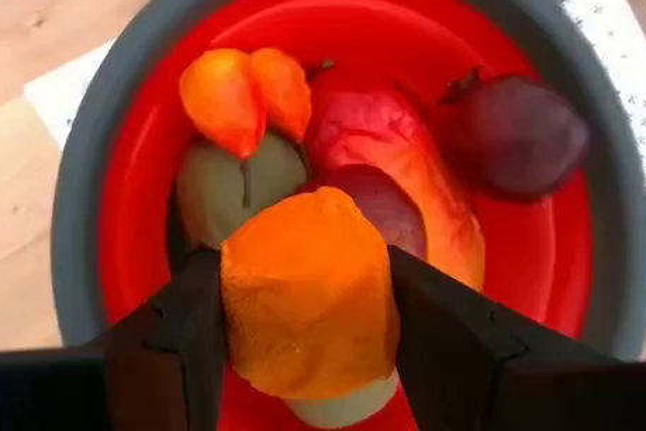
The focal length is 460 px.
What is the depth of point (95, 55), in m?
0.20
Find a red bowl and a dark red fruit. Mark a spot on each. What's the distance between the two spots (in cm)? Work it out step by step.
Red bowl: at (370, 17), depth ≈ 17.5 cm
Dark red fruit: at (511, 130), depth ≈ 15.5 cm
Offset in the image plane ≈ 6.3 cm
Depth offset = 17.5 − 15.5 = 2.0 cm
Distance = √(offset in the image plane² + depth offset²) = √(6.3² + 2.0²) = 6.6 cm
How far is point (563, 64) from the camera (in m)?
0.17
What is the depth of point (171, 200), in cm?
16.5
